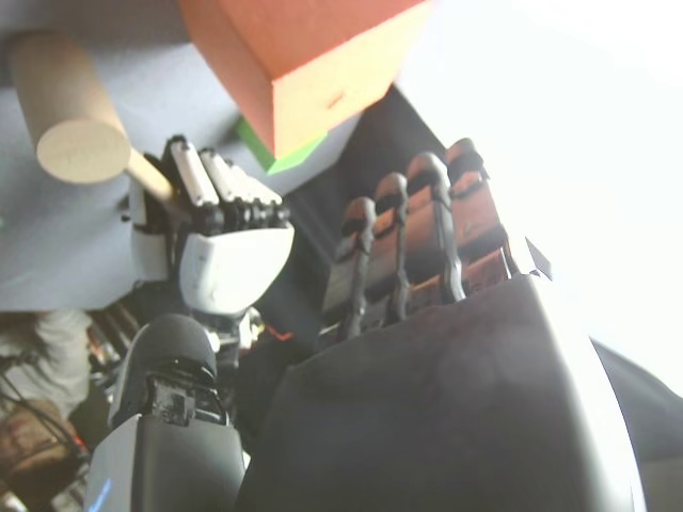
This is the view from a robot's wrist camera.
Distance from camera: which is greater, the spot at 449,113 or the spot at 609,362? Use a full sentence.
Between the spot at 449,113 and the spot at 609,362, the greater distance from the camera belongs to the spot at 609,362.
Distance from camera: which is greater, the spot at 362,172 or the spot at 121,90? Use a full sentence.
Between the spot at 362,172 and the spot at 121,90, the greater distance from the camera belongs to the spot at 362,172.
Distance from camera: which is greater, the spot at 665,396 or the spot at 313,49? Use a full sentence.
Between the spot at 665,396 and the spot at 313,49, the greater distance from the camera belongs to the spot at 665,396.
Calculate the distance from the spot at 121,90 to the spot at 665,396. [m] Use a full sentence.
The spot at 665,396 lies at a distance from the spot at 121,90 of about 1.129 m.
